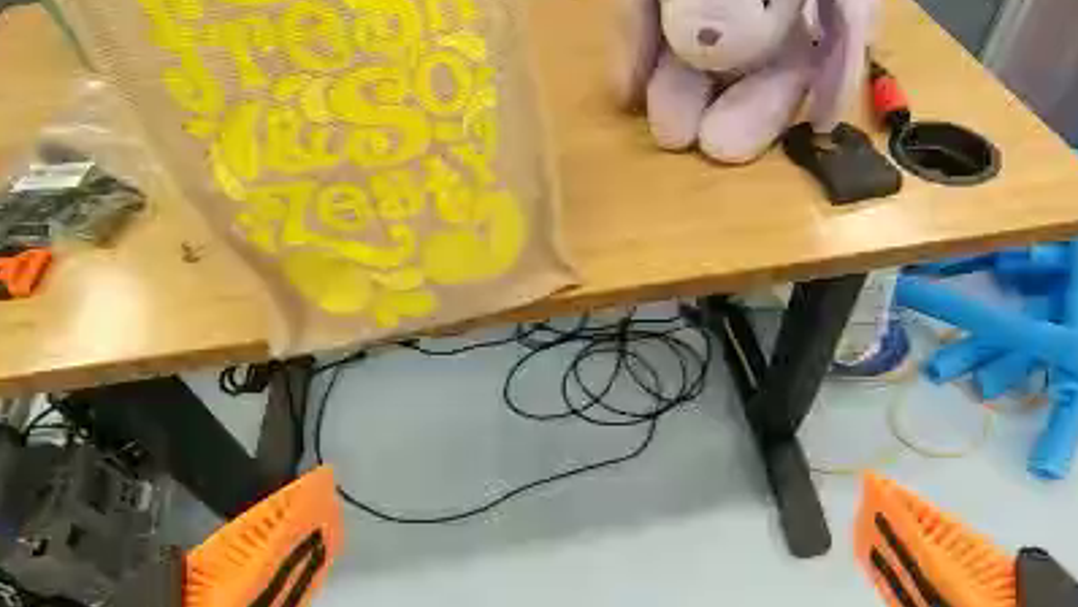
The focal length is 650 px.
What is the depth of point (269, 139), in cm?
33.6
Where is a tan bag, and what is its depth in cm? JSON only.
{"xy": [288, 4], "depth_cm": 29.9}
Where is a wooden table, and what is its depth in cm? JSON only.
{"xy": [789, 239], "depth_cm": 49.7}
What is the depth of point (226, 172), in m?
0.343
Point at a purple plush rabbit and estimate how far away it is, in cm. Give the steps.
Location: (748, 28)
Edge pixels: (631, 10), (873, 36)
Size in the image = sqrt((873 - 631)^2 + (36 - 10)^2) = 243 px
Physical size ≈ 18.8 cm
Depth = focal length * physical size / size in the image = 650 * 18.8 / 243 = 50.3 cm
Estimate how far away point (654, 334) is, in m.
1.360
